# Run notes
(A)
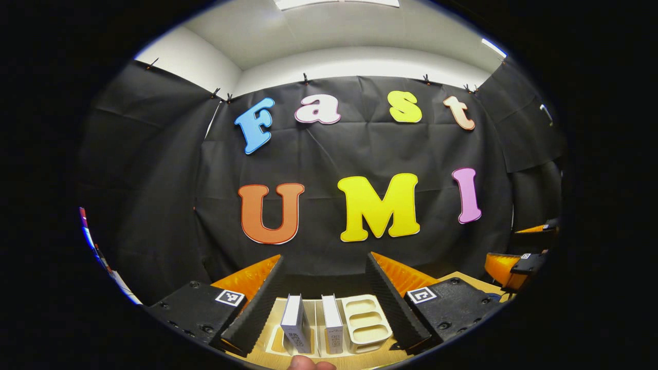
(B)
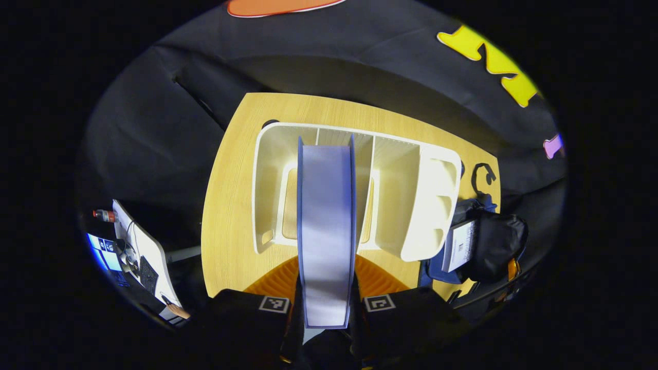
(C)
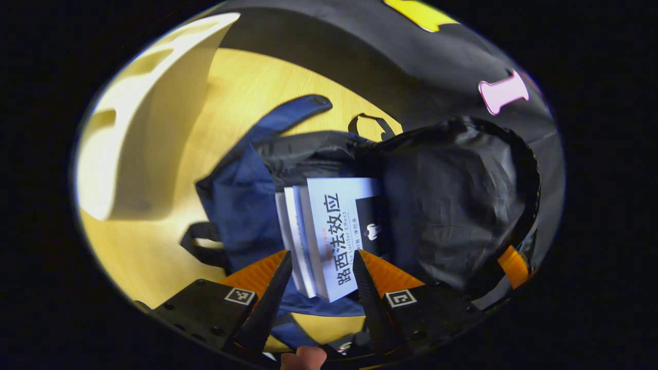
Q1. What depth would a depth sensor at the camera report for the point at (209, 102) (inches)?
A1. Approx. 7.3 in.

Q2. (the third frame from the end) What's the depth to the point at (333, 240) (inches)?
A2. Approx. 24.5 in.

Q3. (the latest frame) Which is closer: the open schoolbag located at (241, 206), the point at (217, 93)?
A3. The open schoolbag located at (241, 206).

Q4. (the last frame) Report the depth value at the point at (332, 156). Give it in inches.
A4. Approx. 9.4 in.

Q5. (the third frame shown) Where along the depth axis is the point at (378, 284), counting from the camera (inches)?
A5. Approx. 3.3 in.

